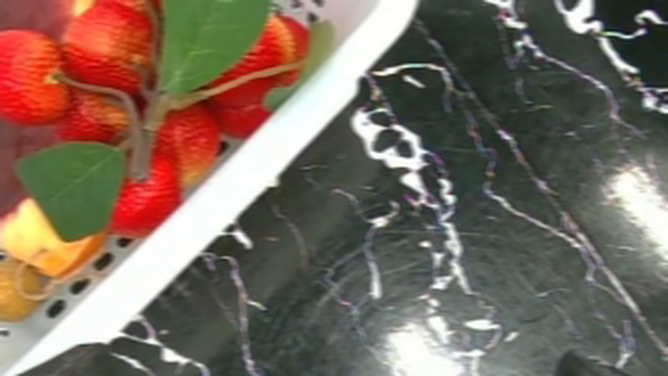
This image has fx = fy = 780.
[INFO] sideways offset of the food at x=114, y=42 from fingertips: Left by 0.088 m
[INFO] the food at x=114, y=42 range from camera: 0.299 m
